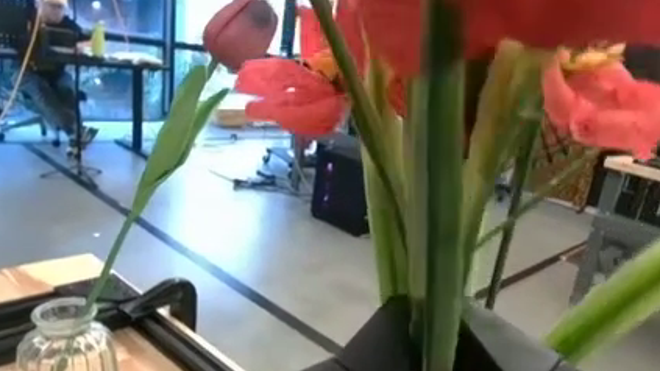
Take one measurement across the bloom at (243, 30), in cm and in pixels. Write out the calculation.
Real size ≈ 4.6 cm
Opposite edges: (212, 56), (271, 8)
Size in the image = √((271 − 212)² + (56 − 8)²) = 76 px
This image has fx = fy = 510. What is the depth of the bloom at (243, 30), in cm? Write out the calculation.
Distance = focal length × real size ÷ size in the image = 510 × 4.6 ÷ 76 = 30.9 cm
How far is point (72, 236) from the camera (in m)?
2.54
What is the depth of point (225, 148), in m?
4.74
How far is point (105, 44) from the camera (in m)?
3.81
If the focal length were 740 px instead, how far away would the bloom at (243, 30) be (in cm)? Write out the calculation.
Distance = focal length × real size ÷ size in the image = 740 × 4.6 ÷ 76 = 44.8 cm
